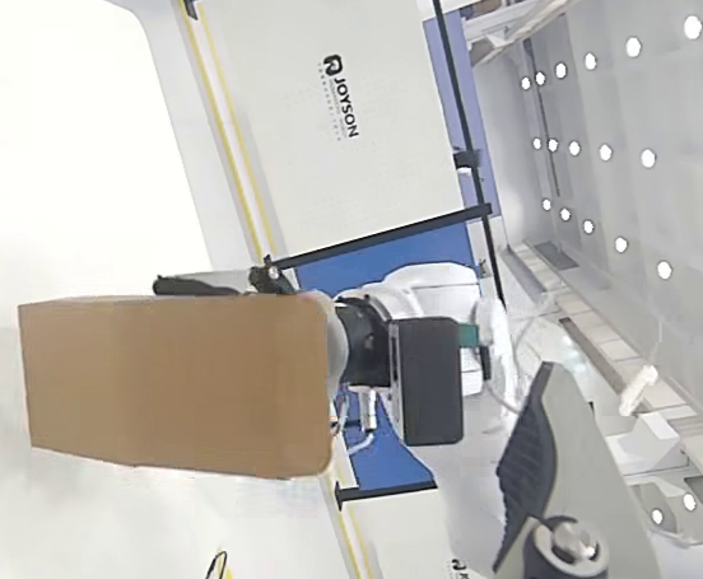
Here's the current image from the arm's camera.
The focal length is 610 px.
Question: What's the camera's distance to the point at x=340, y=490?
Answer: About 138 in.

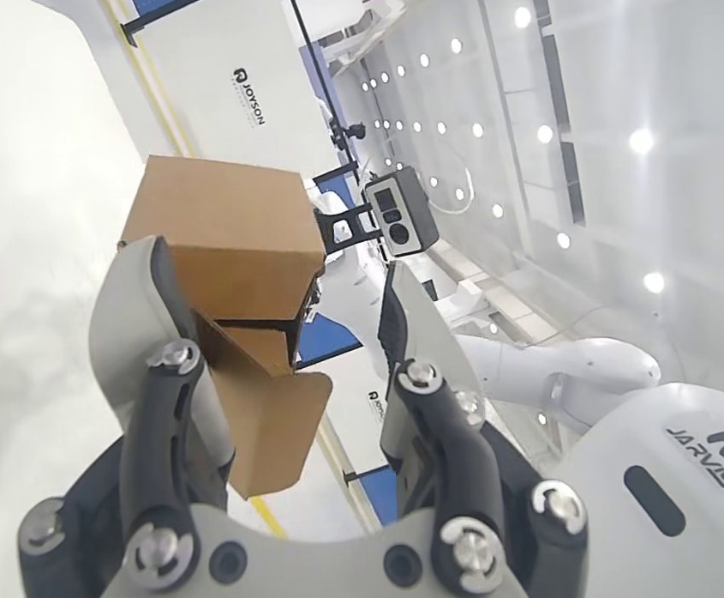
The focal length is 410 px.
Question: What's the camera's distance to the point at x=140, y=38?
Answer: About 94 in.

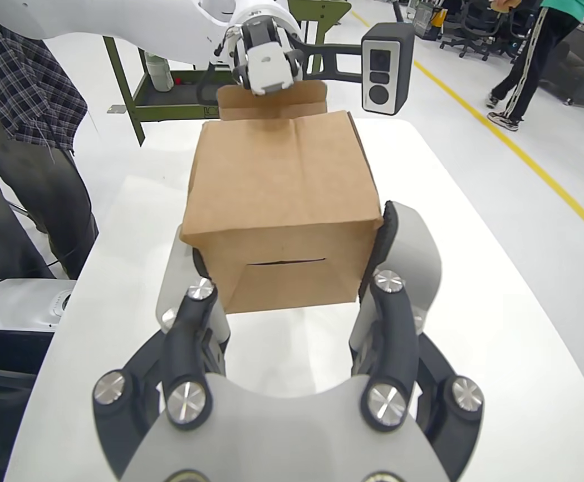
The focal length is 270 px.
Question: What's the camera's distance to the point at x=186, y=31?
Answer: About 10 in.

